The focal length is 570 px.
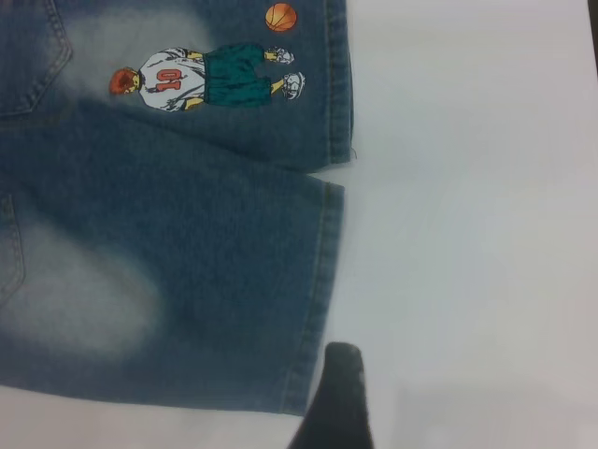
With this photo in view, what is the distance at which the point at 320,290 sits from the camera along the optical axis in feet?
1.423

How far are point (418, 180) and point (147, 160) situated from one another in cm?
21.9

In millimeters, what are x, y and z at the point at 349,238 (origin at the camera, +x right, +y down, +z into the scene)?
(44, 7, 447)

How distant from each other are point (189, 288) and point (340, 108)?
192 mm

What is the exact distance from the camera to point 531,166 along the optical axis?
452 mm

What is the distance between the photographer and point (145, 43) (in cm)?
50.6

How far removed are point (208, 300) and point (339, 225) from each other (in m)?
0.117

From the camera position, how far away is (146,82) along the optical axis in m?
0.494

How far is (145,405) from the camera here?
0.425m

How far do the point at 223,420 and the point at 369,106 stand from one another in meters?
0.275

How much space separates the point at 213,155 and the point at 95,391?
7.93 inches

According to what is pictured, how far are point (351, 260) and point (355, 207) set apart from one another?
0.143 ft

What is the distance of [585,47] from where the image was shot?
0.477 m

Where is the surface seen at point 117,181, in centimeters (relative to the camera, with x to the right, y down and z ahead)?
(-14.2, -3.9, 46.0)

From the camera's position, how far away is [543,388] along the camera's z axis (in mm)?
409

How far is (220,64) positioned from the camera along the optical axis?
0.493m

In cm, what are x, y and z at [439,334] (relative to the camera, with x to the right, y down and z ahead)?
(10.8, 7.8, 42.4)

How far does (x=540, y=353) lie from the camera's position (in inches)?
16.36
